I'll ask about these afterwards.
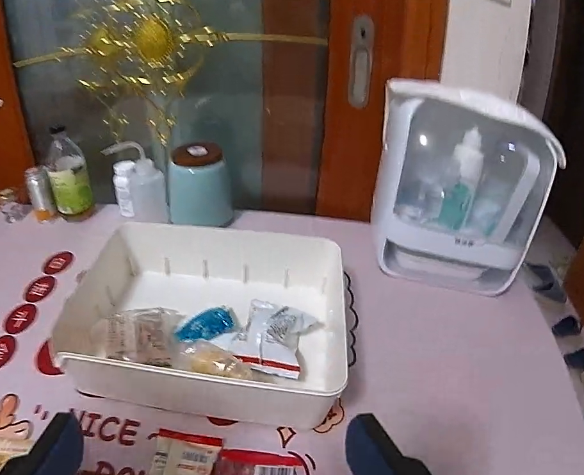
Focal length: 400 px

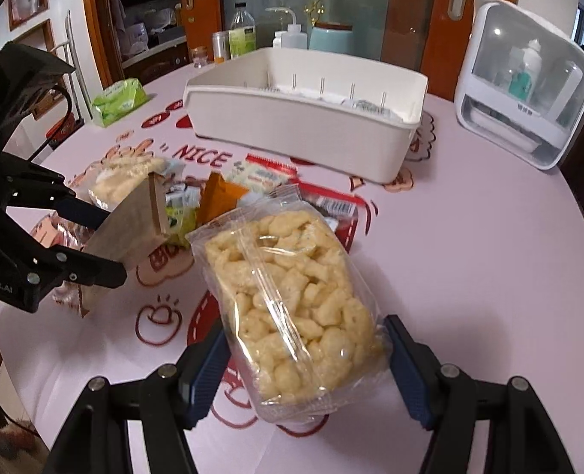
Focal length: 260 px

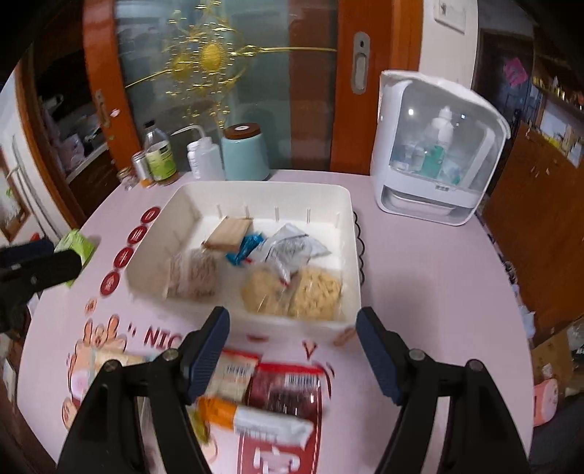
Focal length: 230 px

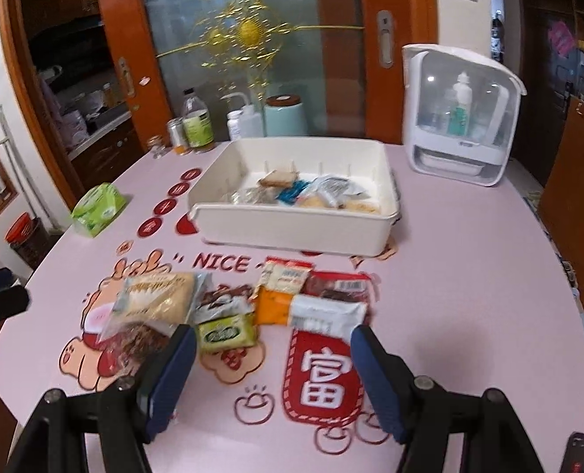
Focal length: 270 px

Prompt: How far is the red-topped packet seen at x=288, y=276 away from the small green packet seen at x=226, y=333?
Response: about 11.4 cm

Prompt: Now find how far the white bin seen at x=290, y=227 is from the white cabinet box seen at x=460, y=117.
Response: about 45.7 cm

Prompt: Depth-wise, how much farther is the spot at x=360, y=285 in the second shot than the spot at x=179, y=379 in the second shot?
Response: about 3.4 cm

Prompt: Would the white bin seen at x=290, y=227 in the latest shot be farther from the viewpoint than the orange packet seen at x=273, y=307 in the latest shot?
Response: yes

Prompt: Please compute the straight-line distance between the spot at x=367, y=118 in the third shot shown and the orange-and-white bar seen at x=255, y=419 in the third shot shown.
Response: about 60.9 cm

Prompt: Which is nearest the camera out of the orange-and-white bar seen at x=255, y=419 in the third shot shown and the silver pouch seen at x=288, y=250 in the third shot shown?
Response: the orange-and-white bar

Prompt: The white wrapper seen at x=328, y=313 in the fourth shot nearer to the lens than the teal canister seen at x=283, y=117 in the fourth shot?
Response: yes

